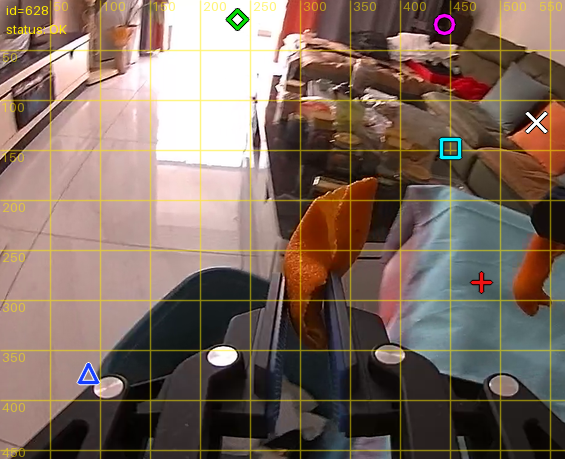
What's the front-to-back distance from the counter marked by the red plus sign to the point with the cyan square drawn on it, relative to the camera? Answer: About 1.58 m
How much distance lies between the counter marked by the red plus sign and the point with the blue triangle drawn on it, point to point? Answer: About 0.97 m
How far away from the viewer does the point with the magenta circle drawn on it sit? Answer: About 2.96 m
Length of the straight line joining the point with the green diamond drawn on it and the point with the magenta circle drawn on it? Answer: About 2.10 m
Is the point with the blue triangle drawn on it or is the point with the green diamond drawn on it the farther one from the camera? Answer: The point with the green diamond drawn on it
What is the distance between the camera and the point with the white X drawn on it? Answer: About 1.69 m
